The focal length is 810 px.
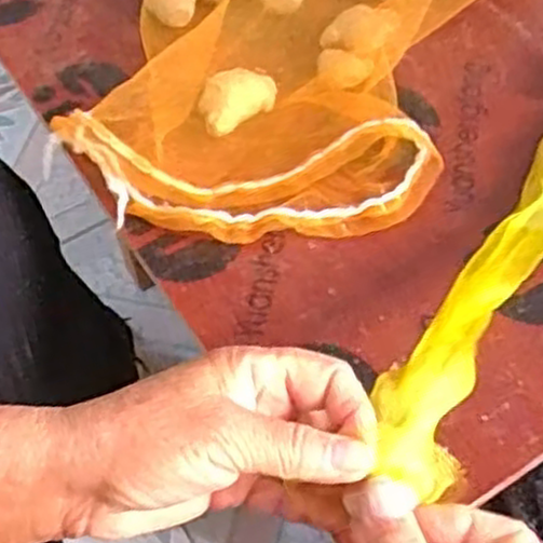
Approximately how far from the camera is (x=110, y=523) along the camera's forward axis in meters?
0.31

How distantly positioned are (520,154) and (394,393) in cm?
23.9

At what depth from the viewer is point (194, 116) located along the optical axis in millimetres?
518

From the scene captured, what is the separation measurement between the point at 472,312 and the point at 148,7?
33.4 cm

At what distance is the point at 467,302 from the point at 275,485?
129 mm

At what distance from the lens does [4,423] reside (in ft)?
1.00

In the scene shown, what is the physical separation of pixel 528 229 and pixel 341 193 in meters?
0.11

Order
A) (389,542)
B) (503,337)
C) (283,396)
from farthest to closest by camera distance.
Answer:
(503,337) → (283,396) → (389,542)

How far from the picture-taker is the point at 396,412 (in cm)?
33.3

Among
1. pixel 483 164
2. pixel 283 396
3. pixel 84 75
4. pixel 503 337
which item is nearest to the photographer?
pixel 283 396

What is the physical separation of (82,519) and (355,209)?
254 millimetres

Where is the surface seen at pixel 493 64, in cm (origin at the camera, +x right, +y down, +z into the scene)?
(15.1, -14.1, 56.3)

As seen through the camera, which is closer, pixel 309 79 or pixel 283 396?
pixel 283 396

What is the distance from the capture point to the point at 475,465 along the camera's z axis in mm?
404

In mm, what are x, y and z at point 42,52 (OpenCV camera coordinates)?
(-165, -158, 581)

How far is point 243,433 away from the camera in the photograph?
29.8 centimetres

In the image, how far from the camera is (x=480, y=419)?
0.42m

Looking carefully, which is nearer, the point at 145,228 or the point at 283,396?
the point at 283,396

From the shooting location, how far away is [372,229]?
1.594 ft

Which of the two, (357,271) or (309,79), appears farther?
(309,79)

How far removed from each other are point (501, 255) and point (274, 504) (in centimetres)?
18.2

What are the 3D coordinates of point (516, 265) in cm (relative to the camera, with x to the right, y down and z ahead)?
(12.7, -0.3, 42.9)

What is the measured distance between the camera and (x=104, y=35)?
58.4 centimetres
